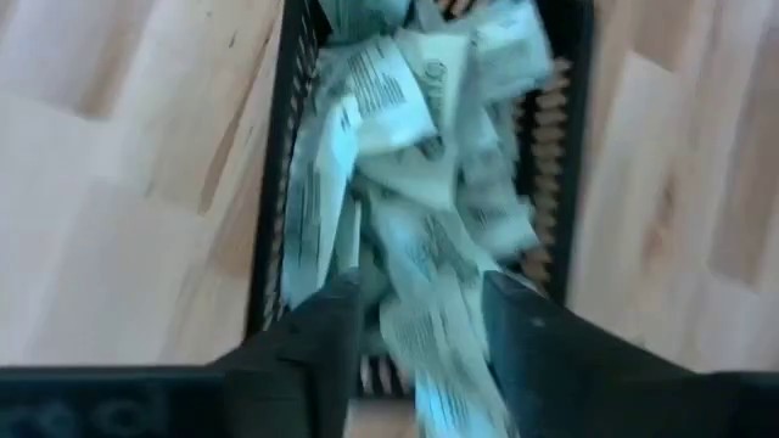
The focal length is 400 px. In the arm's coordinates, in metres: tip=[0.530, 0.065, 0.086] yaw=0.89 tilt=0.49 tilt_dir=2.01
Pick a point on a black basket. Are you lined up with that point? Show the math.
Black basket: at (550, 119)
Where the gripper would land: (404, 284)
Offset right in the picture ≈ 0.067 m
Offset up in the picture ≈ 0.067 m
Picture right, in the arm's axes = (cos(yaw), sin(yaw)) = (cos(0.89), sin(0.89)) = (0.629, 0.777)
Picture up, in the arm's axes = (-sin(yaw), cos(yaw)) = (-0.777, 0.629)
Move = offset right × picture right + offset up × picture up = 0.067 × (0.629, 0.777) + 0.067 × (-0.777, 0.629) = (-0.010, 0.094) m
Target = tip + move = (0.530, 0.065) + (-0.010, 0.094) = (0.520, 0.159) m
Length of the move = √((-0.010)² + 0.094²) = 0.095 m
Lined up (within 0.02 m)? 0.095 ≥ 0.02, so no
